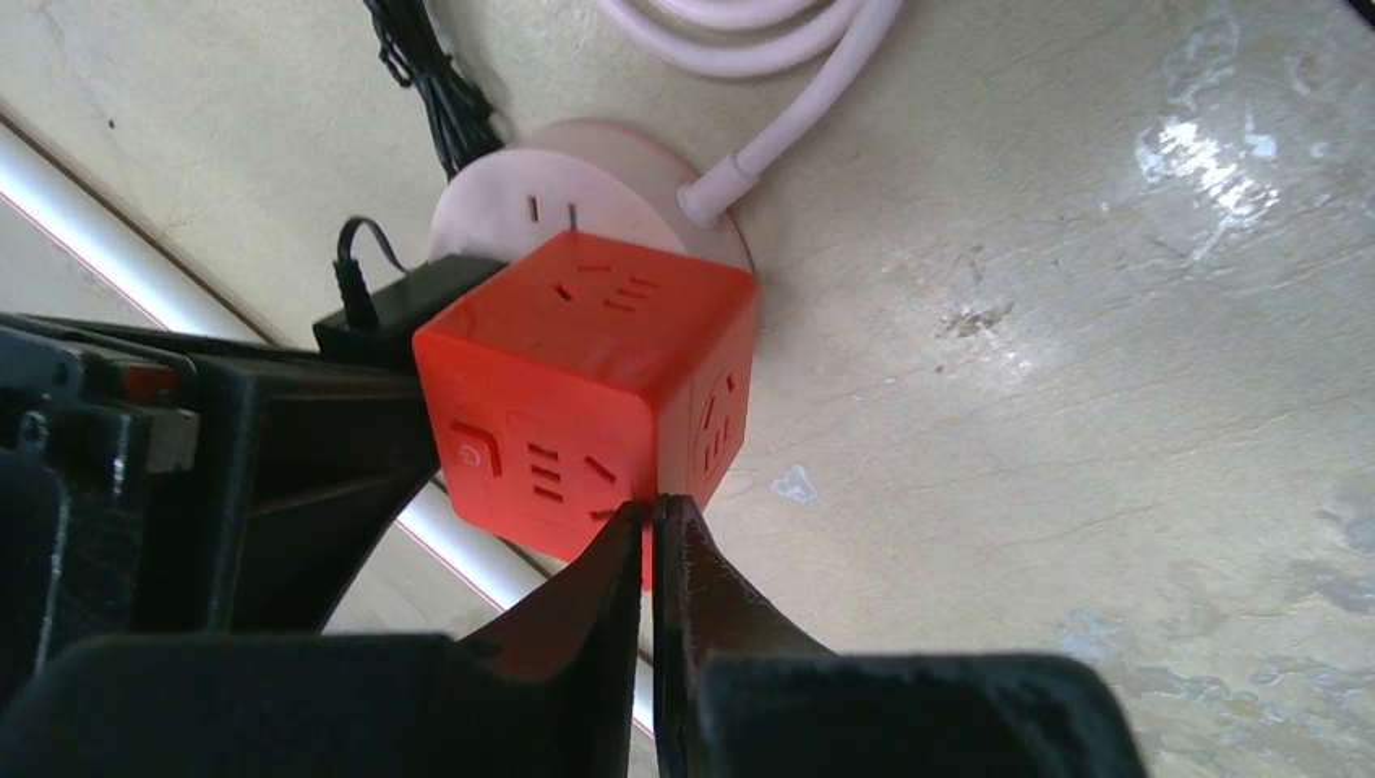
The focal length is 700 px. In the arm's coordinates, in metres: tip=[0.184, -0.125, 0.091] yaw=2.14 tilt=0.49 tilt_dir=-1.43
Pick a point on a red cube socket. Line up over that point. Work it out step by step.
Red cube socket: pixel (584, 360)
Where the gripper would land: (703, 450)
Gap right in the image ≈ -0.018 m
Gap up in the image ≈ 0.032 m
Image right, in the arm's axes = (cos(yaw), sin(yaw)) = (cos(2.14), sin(2.14)) = (-0.539, 0.842)
Image up, in the arm's axes = (-sin(yaw), cos(yaw)) = (-0.842, -0.539)
Move = gap right × image right + gap up × image up = -0.018 × (-0.539, 0.842) + 0.032 × (-0.842, -0.539) = (-0.017, -0.032) m
New position = tip + move = (0.184, -0.125) + (-0.017, -0.032) = (0.167, -0.157) m
Distance to move = √((-0.017)² + (-0.032)²) = 0.036 m
Lined up before moving (within 0.02 m)? 0.036 ≥ 0.02, so no
